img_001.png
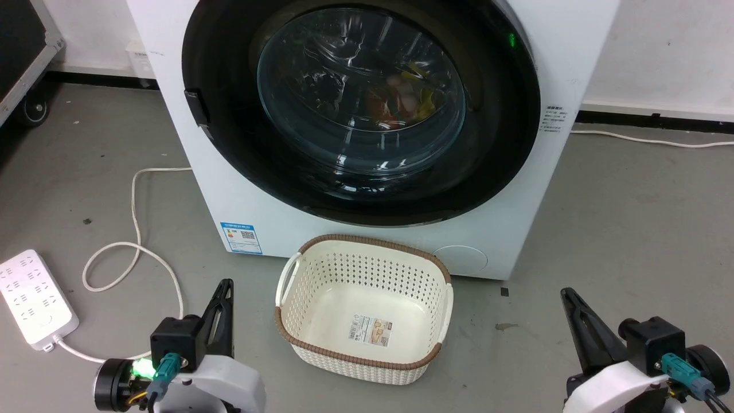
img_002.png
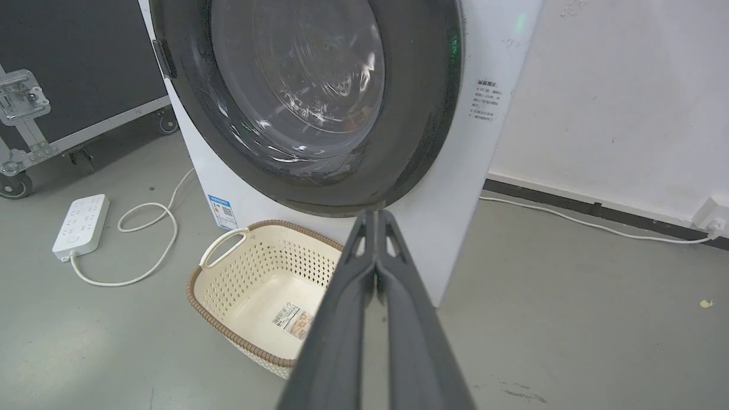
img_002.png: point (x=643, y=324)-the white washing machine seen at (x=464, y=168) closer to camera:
the white washing machine seen at (x=464, y=168)
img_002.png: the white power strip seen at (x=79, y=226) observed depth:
0.789 metres
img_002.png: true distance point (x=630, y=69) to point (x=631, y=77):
0.021 metres
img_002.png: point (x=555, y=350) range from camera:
0.582 metres
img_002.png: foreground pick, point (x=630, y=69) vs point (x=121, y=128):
point (x=630, y=69)
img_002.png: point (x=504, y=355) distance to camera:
0.576 metres
